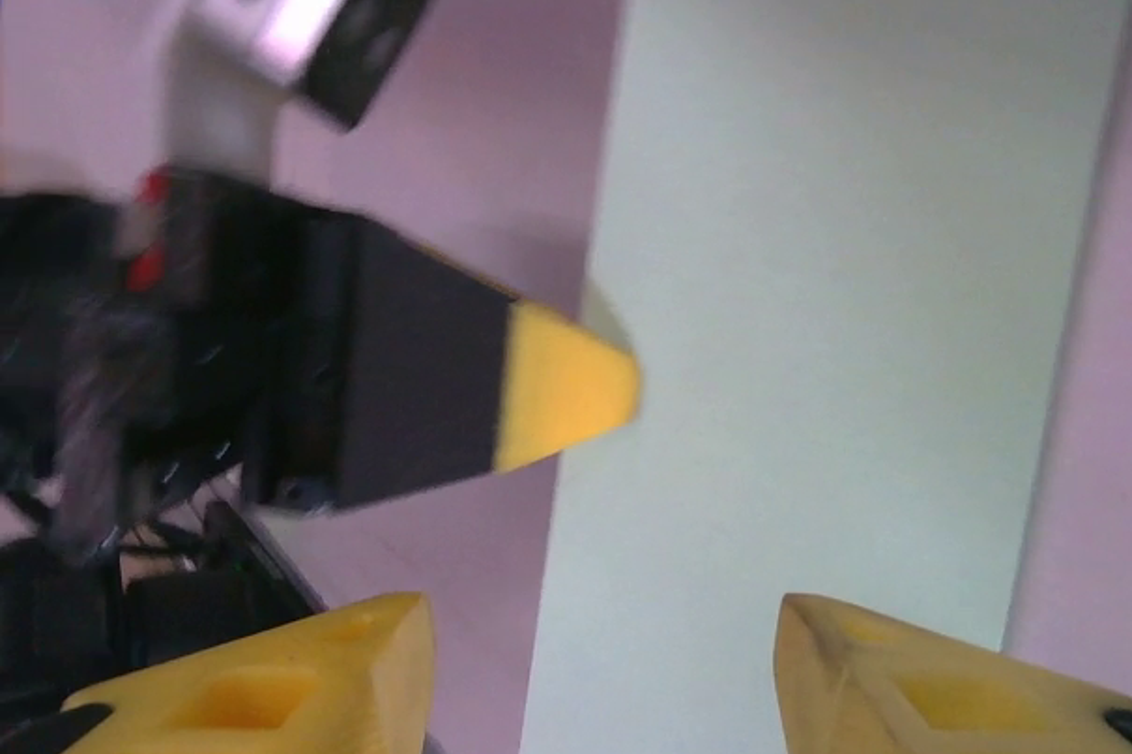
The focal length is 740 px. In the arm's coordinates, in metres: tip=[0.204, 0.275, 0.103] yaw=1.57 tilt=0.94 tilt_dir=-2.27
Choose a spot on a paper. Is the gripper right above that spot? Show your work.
Paper: pixel (850, 169)
Where the gripper would land: (921, 547)
Gap right in the picture ≈ -0.014 m
Gap up in the picture ≈ 0.089 m
Picture right, in the arm's axes = (cos(yaw), sin(yaw)) = (cos(1.57), sin(1.57)) = (0.001, 1.000)
Picture up, in the arm's axes = (-sin(yaw), cos(yaw)) = (-1.000, 0.001)
Move = gap right × picture right + gap up × picture up = -0.014 × (0.001, 1.000) + 0.089 × (-1.000, 0.001) = (-0.089, -0.014) m
Goal = tip + move = (0.204, 0.275) + (-0.089, -0.014) = (0.115, 0.261) m
Distance to move = √((-0.089)² + (-0.014)²) = 0.090 m
Lined up (within 0.02 m)? 0.090 ≥ 0.02, so no
